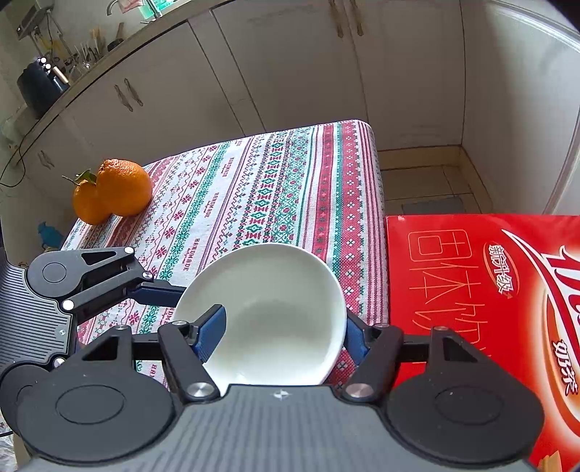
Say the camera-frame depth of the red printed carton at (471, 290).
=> Approx. 17.2 centimeters.
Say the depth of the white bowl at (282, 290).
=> Approx. 16.5 centimeters.
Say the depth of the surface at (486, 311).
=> Approx. 15.8 centimeters.
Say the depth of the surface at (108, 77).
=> Approx. 73.0 centimeters.
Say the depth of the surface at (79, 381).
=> Approx. 4.8 centimeters.
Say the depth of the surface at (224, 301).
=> Approx. 16.9 centimeters.
